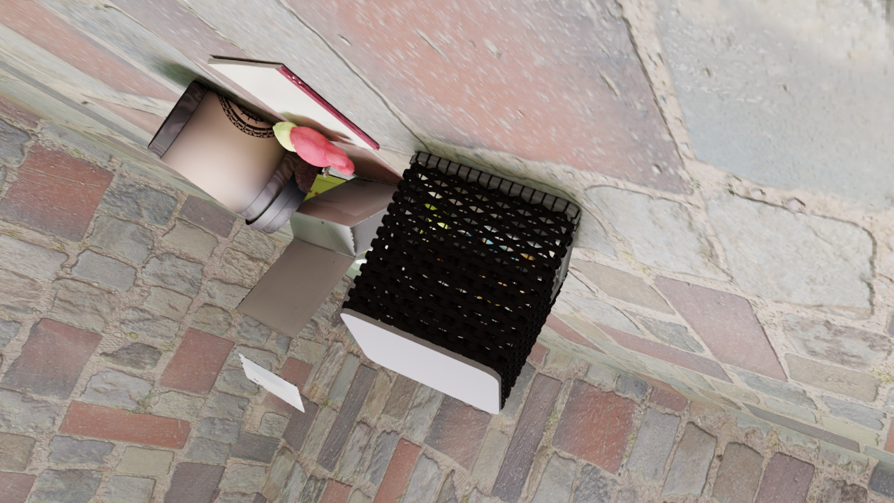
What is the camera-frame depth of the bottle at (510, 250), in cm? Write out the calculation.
Edge pixels: (481, 238), (533, 261)
Real size parallel to the image plane ≈ 10.4 cm
Size in the image = √((533 − 481)² + (261 − 238)²) = 57 px
Focal length ≈ 640 px
Depth = focal length × real size ÷ size in the image = 640 × 10.4 ÷ 57 = 116.8 cm
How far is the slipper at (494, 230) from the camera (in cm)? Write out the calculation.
Edge pixels: (438, 223), (560, 242)
Real size parallel to the image plane ≈ 21.3 cm
Size in the image = √((560 − 438)² + (242 − 223)²) = 123 px
Depth = focal length × real size ÷ size in the image = 640 × 21.3 ÷ 123 = 110.8 cm
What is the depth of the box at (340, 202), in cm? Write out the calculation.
Edge pixels: (300, 206), (380, 223)
Real size parallel to the image plane ≈ 16.6 cm
Size in the image = √((380 − 300)² + (223 − 206)²) = 82 px
Depth = focal length × real size ÷ size in the image = 640 × 16.6 ÷ 82 = 129.6 cm
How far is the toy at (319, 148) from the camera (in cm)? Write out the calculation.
Edge pixels: (276, 124), (353, 173)
Real size parallel to the image plane ≈ 13.6 cm
Size in the image = √((353 − 276)² + (173 − 124)²) = 91 px
Depth = focal length × real size ÷ size in the image = 640 × 13.6 ÷ 91 = 95.6 cm
